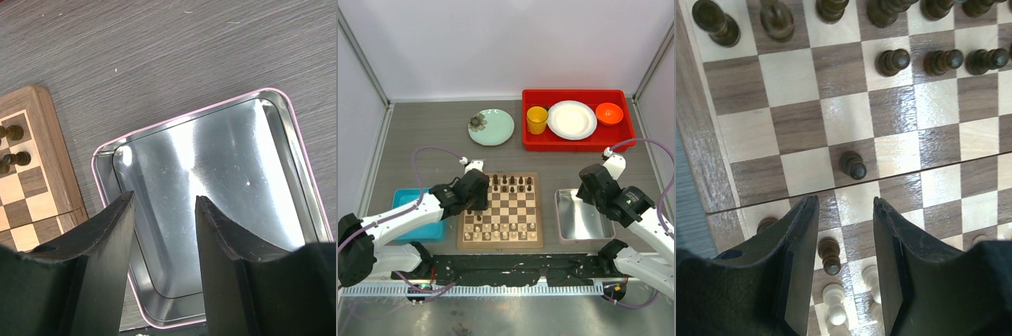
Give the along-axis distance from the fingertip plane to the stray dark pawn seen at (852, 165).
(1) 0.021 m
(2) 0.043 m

1

